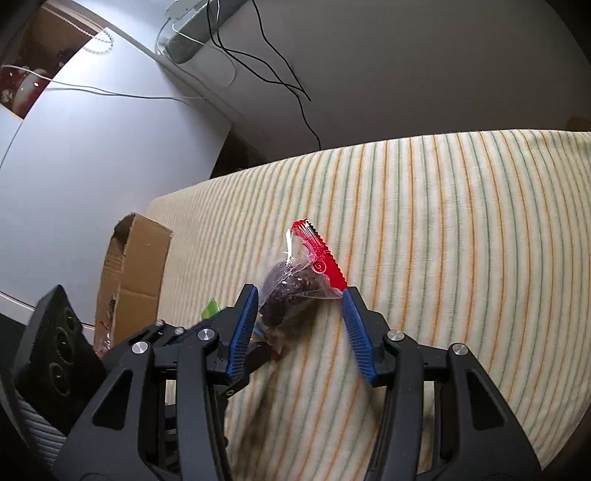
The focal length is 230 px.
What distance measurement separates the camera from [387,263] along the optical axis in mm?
125

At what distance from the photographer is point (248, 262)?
185mm

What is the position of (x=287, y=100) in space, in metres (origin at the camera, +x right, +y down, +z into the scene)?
(-0.022, -0.320, 0.480)

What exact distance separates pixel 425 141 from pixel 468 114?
1.298 feet

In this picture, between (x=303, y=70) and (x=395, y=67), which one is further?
(x=303, y=70)

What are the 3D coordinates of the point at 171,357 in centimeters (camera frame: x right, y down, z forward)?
(-4.6, 4.6, 6.6)

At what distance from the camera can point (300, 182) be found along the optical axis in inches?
7.24

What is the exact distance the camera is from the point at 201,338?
72 millimetres

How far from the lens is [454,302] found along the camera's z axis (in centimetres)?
9.5

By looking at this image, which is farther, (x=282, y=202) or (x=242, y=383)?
(x=282, y=202)

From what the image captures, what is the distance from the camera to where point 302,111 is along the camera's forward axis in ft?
1.65

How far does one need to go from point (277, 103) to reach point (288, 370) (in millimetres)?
552

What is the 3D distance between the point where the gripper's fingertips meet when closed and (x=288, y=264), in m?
0.02

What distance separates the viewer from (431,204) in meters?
0.12

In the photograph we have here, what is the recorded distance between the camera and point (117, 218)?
0.36 metres

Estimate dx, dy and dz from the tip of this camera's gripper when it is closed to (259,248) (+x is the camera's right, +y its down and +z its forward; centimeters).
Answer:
(-3.1, -2.5, 5.4)

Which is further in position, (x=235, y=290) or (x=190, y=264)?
(x=190, y=264)

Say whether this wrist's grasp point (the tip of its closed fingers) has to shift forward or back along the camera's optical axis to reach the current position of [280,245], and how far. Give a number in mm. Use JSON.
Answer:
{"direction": "forward", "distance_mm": 44}

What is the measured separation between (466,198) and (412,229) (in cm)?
4.1

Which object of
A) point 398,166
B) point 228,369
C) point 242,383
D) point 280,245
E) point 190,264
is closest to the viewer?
point 228,369

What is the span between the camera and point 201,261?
0.22 meters

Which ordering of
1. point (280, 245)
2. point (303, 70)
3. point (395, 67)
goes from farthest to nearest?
point (303, 70) > point (395, 67) > point (280, 245)

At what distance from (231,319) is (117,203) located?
0.45 metres

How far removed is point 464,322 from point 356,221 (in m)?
0.09

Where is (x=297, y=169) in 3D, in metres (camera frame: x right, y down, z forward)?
(0.001, -0.056, 0.192)

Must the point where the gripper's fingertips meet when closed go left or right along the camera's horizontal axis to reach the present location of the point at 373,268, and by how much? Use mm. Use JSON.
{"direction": "right", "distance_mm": 44}

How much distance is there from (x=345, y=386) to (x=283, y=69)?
0.52 m
